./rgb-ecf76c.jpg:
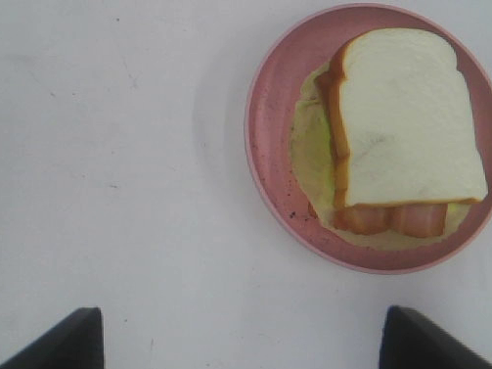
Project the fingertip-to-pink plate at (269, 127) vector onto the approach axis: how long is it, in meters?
0.275 m.

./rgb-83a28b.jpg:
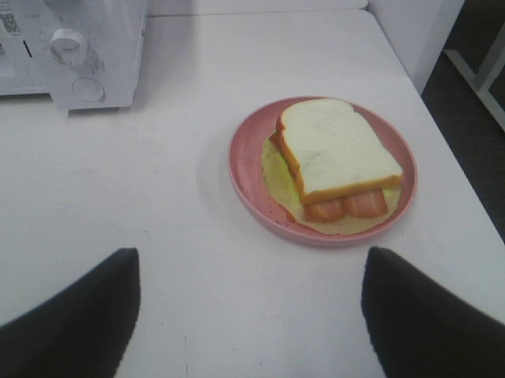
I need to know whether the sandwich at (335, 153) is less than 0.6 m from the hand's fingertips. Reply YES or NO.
YES.

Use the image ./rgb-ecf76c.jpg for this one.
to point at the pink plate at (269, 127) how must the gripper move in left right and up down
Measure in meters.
Right 0.025 m, then up 0.002 m.

